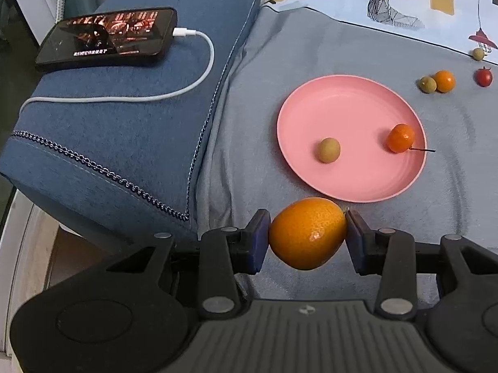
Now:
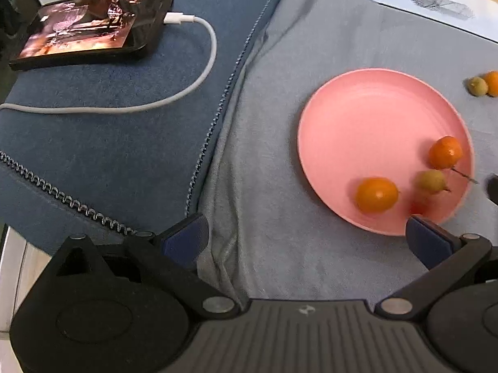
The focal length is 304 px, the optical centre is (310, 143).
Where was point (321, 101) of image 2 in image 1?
[293, 102]
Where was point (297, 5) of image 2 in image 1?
[269, 26]
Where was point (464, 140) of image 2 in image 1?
[417, 128]
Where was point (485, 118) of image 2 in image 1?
[435, 110]
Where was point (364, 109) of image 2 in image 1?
[330, 107]
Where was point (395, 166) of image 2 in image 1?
[358, 150]
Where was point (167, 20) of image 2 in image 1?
[175, 33]
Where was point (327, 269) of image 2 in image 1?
hidden
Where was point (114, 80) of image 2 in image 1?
[134, 78]
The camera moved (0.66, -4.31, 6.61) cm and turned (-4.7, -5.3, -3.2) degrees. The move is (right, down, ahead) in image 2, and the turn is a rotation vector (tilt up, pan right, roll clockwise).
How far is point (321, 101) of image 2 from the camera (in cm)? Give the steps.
In image 1: (293, 102)
Lens distortion: small
Without the rotation = (293, 102) rotated by (4.7, 5.3, 3.2) degrees = (324, 76)
Shift in y = 76 - 101 = -25 px
Pixels from centre = 76 - 143 = -67 px
Depth = (focal length * move down - pixels from centre * move ahead) / shift = (304 * (-4.31) - (-67) * 6.61) / (-25) = (-1310.24 - (-442.87)) / (-25) = -867.37 / (-25) = 34.7 cm
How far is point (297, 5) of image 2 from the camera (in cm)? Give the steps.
In image 1: (269, 26)
Lens distortion: too large to triangulate
Depth ≈ 44.0 cm
